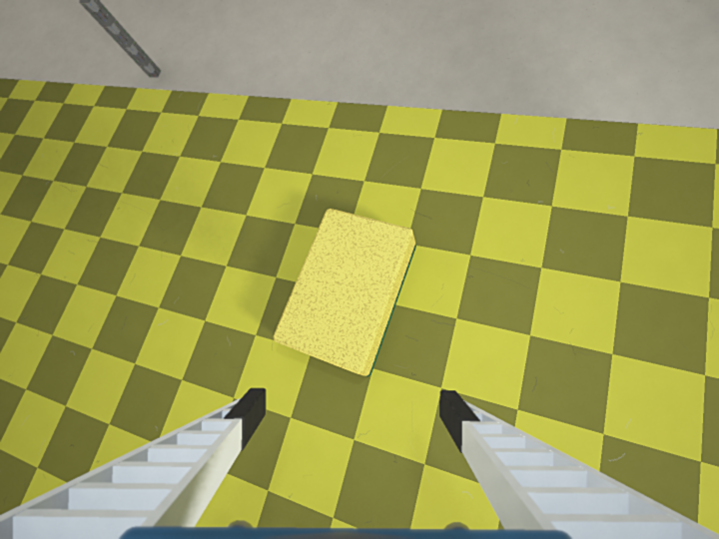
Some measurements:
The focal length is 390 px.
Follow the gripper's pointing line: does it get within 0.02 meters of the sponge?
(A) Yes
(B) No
(B) No
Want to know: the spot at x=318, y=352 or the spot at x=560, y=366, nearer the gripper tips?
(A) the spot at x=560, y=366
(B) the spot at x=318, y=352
(B) the spot at x=318, y=352
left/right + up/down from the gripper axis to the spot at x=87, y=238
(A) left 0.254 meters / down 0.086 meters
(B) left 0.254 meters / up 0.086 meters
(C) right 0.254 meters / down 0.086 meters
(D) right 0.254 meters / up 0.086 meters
(B) left 0.254 meters / up 0.086 meters
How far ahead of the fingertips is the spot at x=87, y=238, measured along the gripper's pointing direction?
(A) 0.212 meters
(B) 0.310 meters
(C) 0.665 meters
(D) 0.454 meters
(A) 0.212 meters
